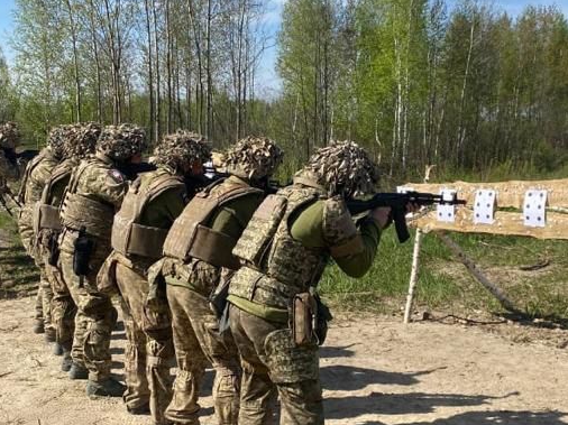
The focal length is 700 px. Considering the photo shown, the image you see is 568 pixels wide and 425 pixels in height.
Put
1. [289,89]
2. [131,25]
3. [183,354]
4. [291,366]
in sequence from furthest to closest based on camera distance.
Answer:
[289,89]
[131,25]
[183,354]
[291,366]

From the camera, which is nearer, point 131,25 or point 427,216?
point 427,216

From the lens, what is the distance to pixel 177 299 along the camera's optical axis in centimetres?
507

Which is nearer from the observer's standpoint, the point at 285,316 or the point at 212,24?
the point at 285,316

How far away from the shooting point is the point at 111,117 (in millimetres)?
20194

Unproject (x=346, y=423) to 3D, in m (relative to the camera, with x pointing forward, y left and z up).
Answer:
(5.88, -0.53, -1.80)

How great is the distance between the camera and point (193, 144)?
5.84 m

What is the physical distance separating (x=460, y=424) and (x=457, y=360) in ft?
5.77

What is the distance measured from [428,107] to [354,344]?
56.2 ft

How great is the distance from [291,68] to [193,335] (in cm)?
2032

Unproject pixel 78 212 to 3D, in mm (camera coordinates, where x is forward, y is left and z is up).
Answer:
(6394, 1900, -2)

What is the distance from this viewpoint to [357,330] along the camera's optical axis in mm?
8652

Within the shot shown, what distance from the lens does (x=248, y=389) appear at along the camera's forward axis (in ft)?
15.0

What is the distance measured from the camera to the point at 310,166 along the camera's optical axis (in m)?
4.45

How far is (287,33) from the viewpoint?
24885 millimetres

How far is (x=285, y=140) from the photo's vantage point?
79.3 ft

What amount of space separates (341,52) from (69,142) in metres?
17.4

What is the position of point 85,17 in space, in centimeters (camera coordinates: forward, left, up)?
(1633, 460, 452)

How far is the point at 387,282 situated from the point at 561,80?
3119 centimetres

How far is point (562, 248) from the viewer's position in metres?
11.7

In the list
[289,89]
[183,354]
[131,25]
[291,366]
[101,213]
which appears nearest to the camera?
[291,366]

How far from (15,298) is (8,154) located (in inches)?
82.5

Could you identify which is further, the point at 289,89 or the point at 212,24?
the point at 289,89
